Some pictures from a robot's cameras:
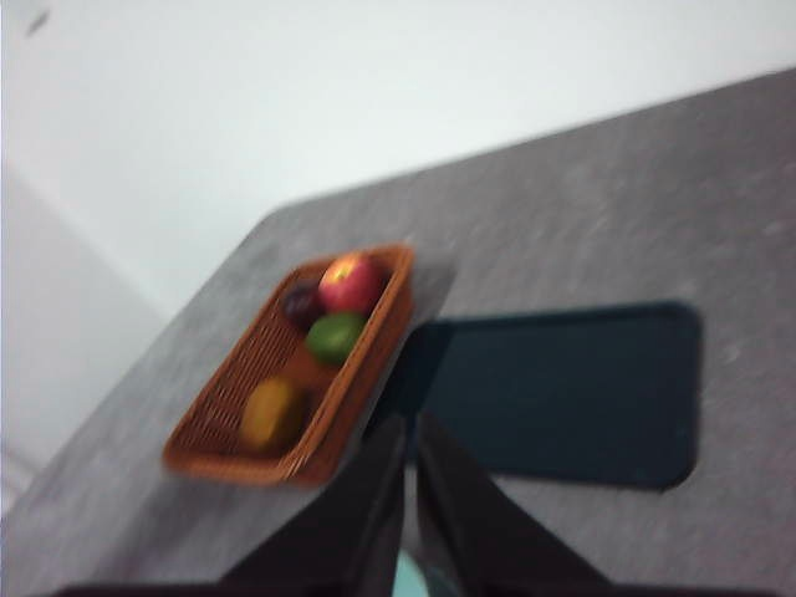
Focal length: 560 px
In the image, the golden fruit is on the left.
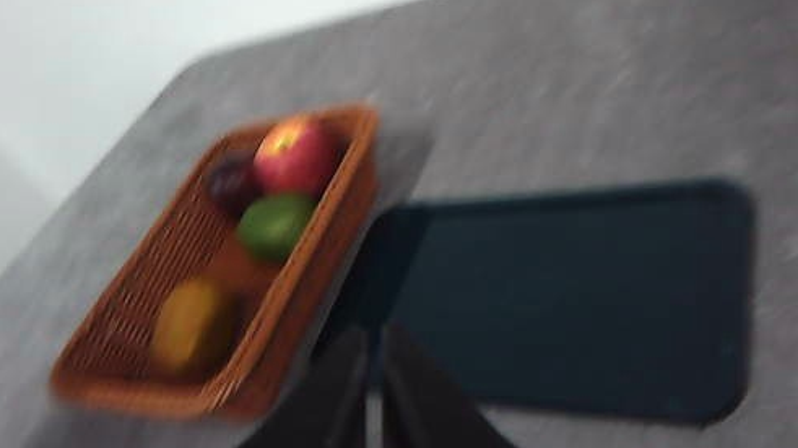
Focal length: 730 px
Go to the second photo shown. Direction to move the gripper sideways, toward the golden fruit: left.
